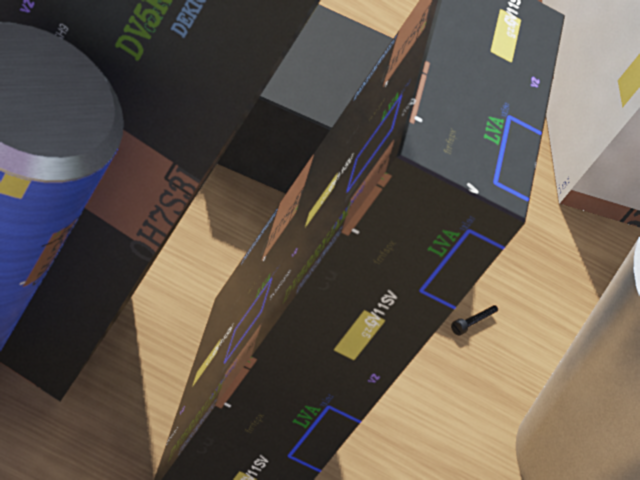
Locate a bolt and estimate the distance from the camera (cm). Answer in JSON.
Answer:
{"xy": [463, 324], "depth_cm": 74.7}

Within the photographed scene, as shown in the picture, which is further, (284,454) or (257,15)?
(284,454)

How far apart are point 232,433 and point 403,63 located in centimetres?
12.1

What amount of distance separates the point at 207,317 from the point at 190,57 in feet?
0.550

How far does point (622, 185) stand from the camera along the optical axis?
0.813 m

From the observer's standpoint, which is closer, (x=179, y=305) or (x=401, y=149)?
(x=401, y=149)

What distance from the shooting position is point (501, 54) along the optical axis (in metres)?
0.575

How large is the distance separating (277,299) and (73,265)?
0.209 feet

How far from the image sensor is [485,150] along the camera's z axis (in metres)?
0.547

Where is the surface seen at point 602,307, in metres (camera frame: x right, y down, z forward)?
(0.091, 0.022, 0.680)

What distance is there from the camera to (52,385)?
2.133ft

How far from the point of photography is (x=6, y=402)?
2.117 ft

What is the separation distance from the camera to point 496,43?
57.7 cm

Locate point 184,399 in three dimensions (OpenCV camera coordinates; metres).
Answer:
(-0.043, 0.051, 0.668)

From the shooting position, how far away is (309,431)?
1.999ft

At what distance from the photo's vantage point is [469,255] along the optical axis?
0.549 m

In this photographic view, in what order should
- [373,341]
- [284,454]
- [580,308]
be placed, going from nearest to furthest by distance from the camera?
1. [373,341]
2. [284,454]
3. [580,308]

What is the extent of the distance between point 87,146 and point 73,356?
4.71 inches
